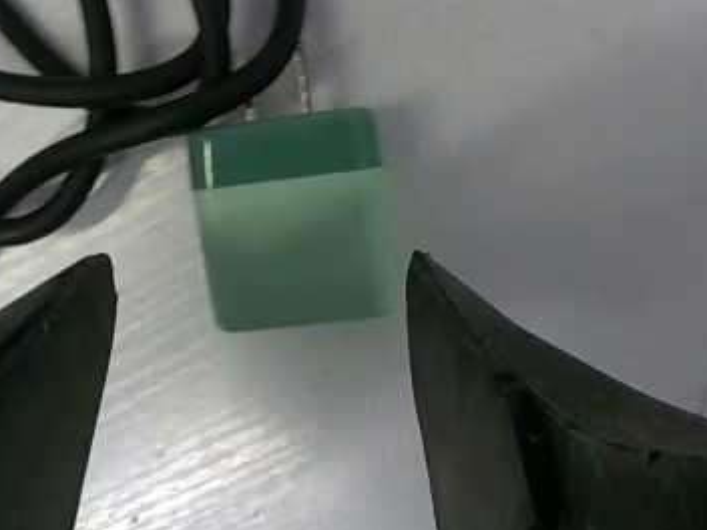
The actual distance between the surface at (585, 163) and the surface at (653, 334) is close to 4.3 centimeters.
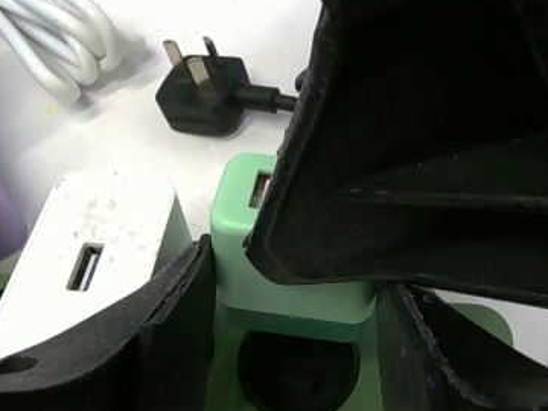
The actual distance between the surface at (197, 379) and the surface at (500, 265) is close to 6.5 centimeters.
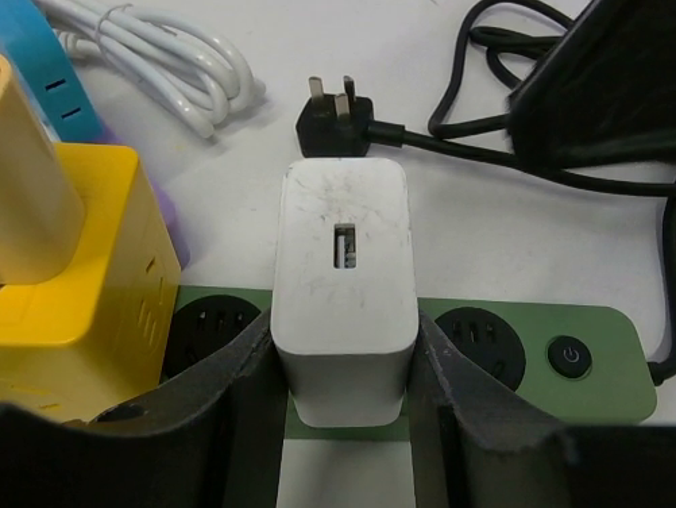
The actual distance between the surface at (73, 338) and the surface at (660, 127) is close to 12.1 centimeters.
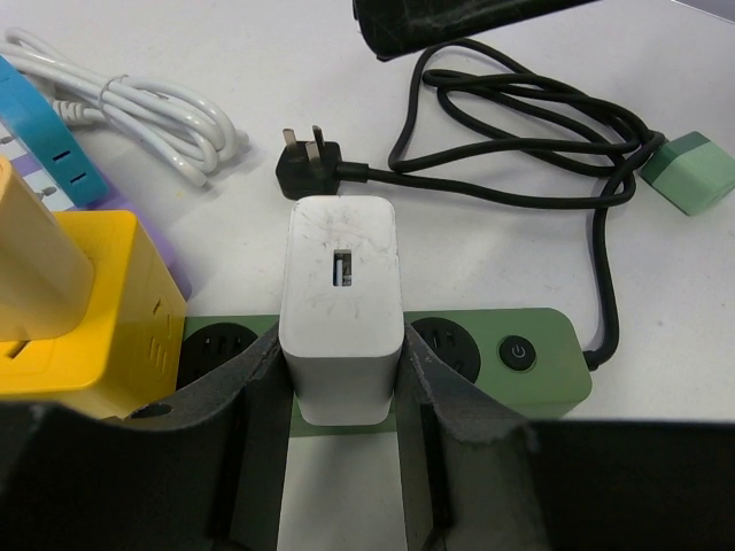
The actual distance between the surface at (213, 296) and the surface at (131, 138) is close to 13.6 centimeters.
